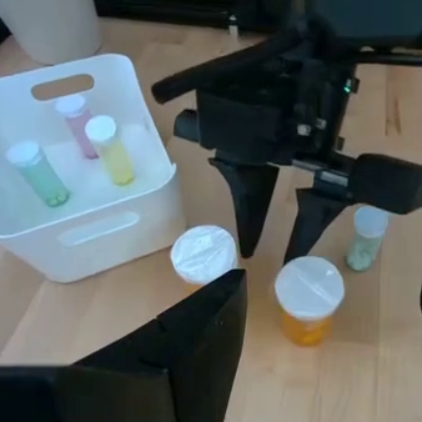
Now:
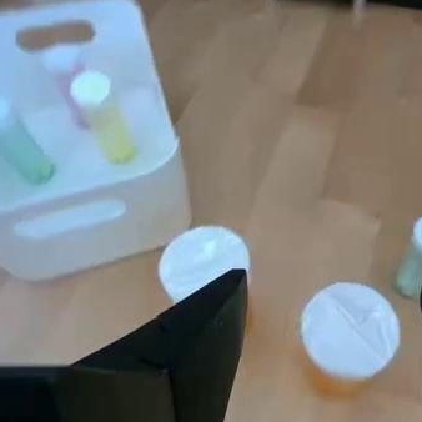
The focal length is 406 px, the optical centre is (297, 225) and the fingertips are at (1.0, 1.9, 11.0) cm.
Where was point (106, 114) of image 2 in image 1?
[114, 148]
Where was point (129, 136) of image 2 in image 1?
[130, 164]
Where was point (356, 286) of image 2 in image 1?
[313, 258]
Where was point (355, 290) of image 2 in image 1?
[312, 260]
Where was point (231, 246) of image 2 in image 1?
[222, 237]
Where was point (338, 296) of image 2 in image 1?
[300, 265]
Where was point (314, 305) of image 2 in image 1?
[283, 273]
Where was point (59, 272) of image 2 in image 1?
[86, 275]
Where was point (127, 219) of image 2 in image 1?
[138, 227]
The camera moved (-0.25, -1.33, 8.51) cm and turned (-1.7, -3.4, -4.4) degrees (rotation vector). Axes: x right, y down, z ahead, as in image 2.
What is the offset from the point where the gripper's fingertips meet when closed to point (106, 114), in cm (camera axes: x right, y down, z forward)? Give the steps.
In image 1: (114, 148)
Lens distortion: small
Corrected for the turn = (114, 148) rotated by (1.7, 3.4, 4.4) degrees = (148, 125)
Disparity in x = 148 − 106 = 42 px
Pixels from centre = 148 − 297 = -149 px
Depth = (focal length × move right − pixels from centre × move ahead) ÷ disparity = (406 × (-0.25) − (-149) × 8.51) ÷ 42 = (-101.5 − (-1267.99)) ÷ 42 = 1166.49 ÷ 42 = 27.8 cm
Right of the camera = (x − centre x) × depth ÷ focal length = (106 − 297) × 27.8 ÷ 406 = -13.1 cm
Down from the camera = (y − centre y) × depth ÷ focal length = (114 − 225) × 27.8 ÷ 406 = -7.6 cm
Offset = (right, down, depth) − fingertips = (-13.1, -7.6, 27.8) − (1.0, 1.9, 11.0) = (-14.1, -9.5, 16.8) cm
Between the fingers? no
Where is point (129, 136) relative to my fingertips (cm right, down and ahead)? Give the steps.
In image 1: (130, 164)
Lens distortion: small
Corrected for the turn = (130, 164) rotated by (1.7, 3.4, 4.4) degrees = (162, 142)
Disparity in x = 162 − 129 = 33 px
Pixels from centre = 162 − 297 = -135 px
Depth = (focal length × move right − pixels from centre × move ahead) ÷ disparity = (406 × (-0.25) − (-135) × 8.51) ÷ 33 = (-101.5 − (-1148.85)) ÷ 33 = 1047.35 ÷ 33 = 31.7 cm
Right of the camera = (x − centre x) × depth ÷ focal length = (129 − 297) × 31.7 ÷ 406 = -13.1 cm
Down from the camera = (y − centre y) × depth ÷ focal length = (136 − 225) × 31.7 ÷ 406 = -6.9 cm
Offset = (right, down, depth) − fingertips = (-13.1, -6.9, 31.7) − (1.0, 1.9, 11.0) = (-14.1, -8.8, 20.7) cm
Between the fingers? no
